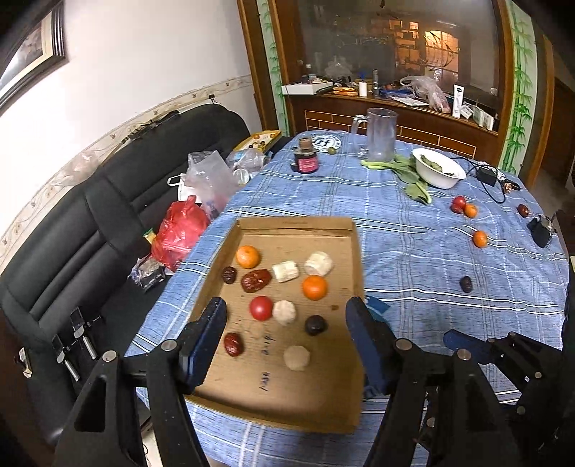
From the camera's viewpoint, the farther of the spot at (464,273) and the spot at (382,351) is the spot at (464,273).
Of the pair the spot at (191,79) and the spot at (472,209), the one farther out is the spot at (191,79).
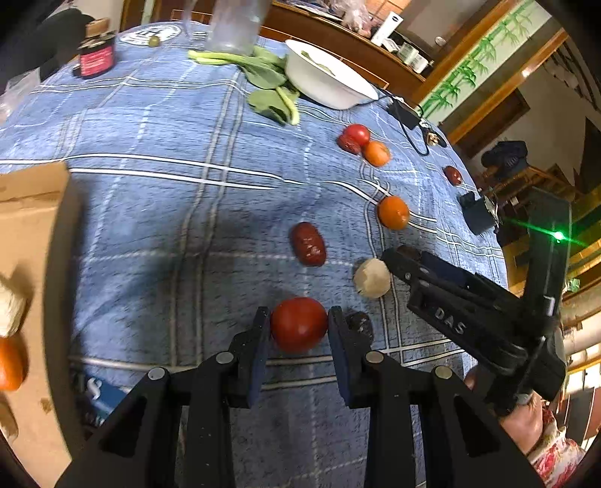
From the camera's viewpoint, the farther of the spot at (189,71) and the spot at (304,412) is the spot at (189,71).
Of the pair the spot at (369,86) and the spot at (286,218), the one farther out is the spot at (369,86).
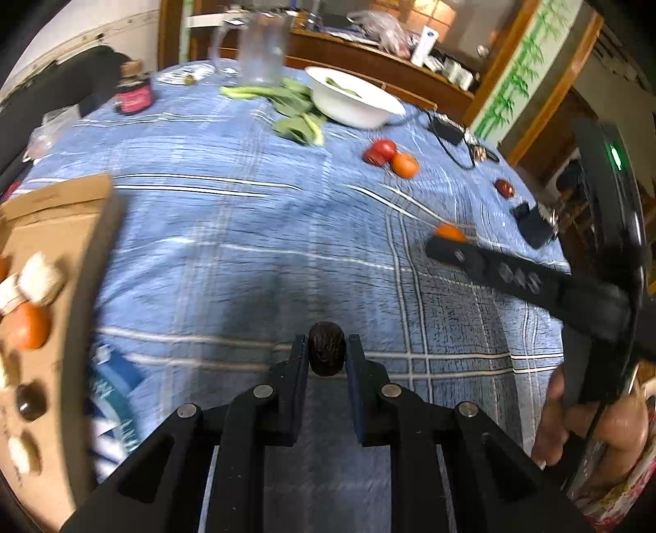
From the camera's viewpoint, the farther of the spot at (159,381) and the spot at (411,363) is the spot at (411,363).
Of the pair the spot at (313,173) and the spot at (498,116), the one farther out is the spot at (498,116).
